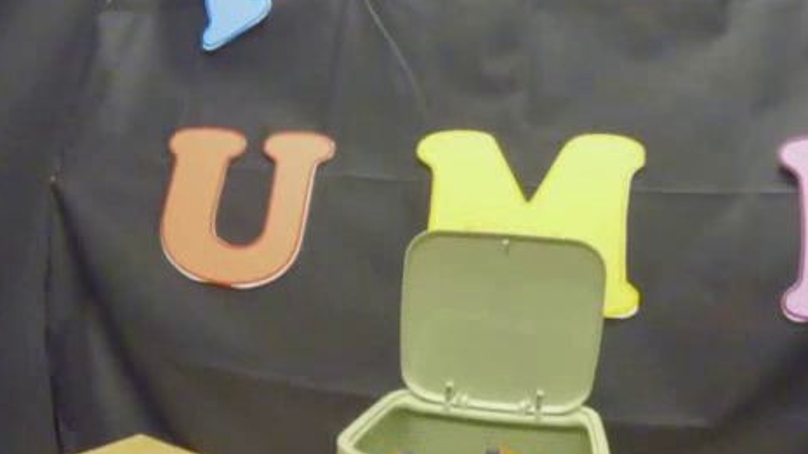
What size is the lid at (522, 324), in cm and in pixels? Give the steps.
True size ≈ 19.2 cm
Edges: (402, 317), (600, 329)
Size in the image = √((600 - 402)² + (329 - 317)²) = 198 px
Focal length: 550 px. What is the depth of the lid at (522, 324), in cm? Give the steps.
Distance from the camera = focal length × true size / size in the image = 550 × 19.2 / 198 = 53.3 cm
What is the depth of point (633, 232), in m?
0.78
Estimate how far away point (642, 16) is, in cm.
82.0
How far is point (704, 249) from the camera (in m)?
0.74
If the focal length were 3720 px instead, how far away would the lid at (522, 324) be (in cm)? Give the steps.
Distance from the camera = focal length × true size / size in the image = 3720 × 19.2 / 198 = 360.7 cm
